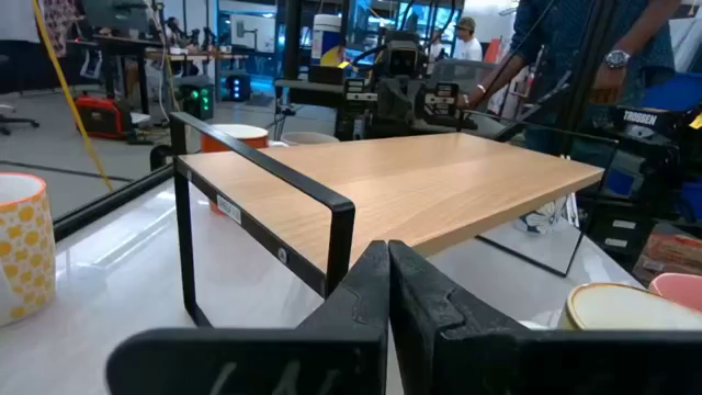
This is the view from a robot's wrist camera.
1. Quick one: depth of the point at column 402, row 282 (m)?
0.081m
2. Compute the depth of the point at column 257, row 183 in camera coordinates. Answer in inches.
9.6in
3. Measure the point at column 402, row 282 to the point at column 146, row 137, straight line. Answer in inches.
165.3in
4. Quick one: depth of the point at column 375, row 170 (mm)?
312mm
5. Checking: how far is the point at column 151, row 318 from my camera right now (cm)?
31.6cm
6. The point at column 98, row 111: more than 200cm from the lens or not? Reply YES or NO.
YES
